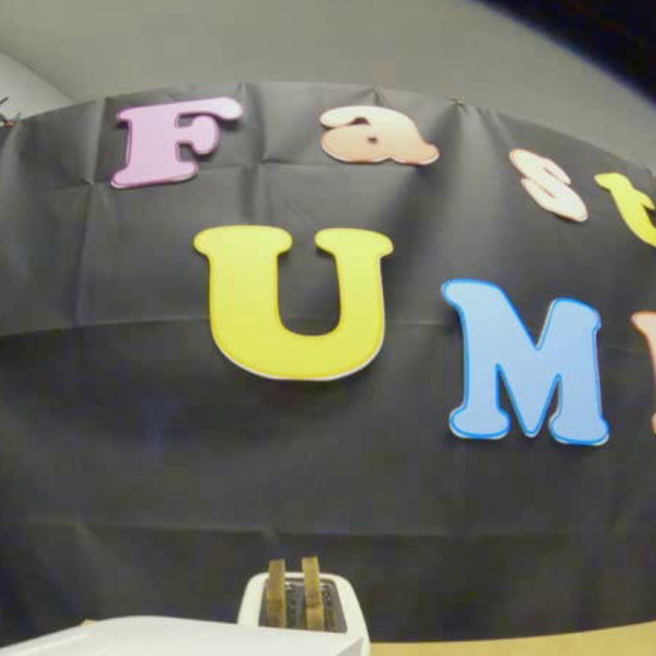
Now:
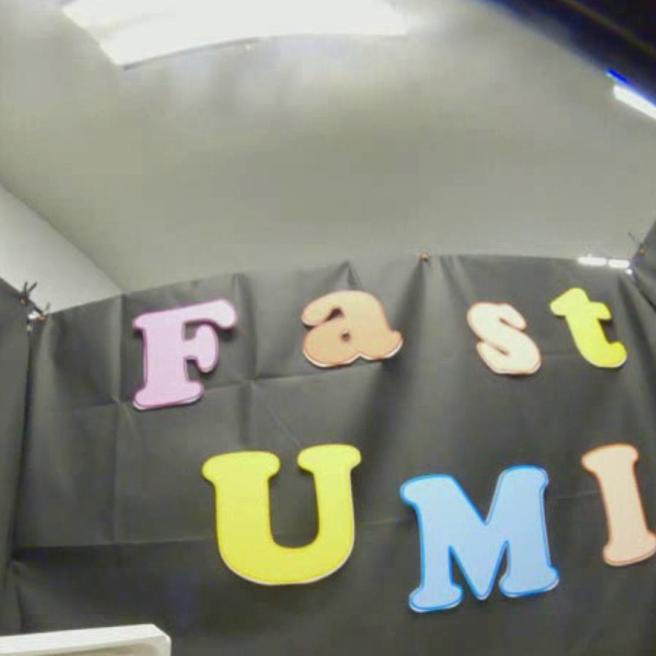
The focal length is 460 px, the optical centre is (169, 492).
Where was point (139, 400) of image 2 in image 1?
[118, 180]
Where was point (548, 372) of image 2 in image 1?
[595, 227]
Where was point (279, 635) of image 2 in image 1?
[284, 450]
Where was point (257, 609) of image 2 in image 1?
[258, 412]
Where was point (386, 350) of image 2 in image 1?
[420, 157]
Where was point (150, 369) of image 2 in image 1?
[135, 151]
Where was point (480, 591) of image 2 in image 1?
[528, 426]
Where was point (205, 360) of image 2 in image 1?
[202, 144]
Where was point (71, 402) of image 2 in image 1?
[35, 188]
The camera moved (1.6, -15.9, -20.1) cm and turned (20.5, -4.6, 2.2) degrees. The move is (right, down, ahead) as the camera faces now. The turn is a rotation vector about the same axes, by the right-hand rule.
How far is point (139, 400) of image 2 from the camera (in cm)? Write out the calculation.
Same point in image 1: (118, 180)
Lens distortion: too large to triangulate
Estimated depth ≈ 118.0 cm
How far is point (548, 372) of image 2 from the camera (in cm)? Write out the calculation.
Same point in image 1: (595, 227)
Lens distortion: too large to triangulate
Estimated depth ≈ 77.7 cm
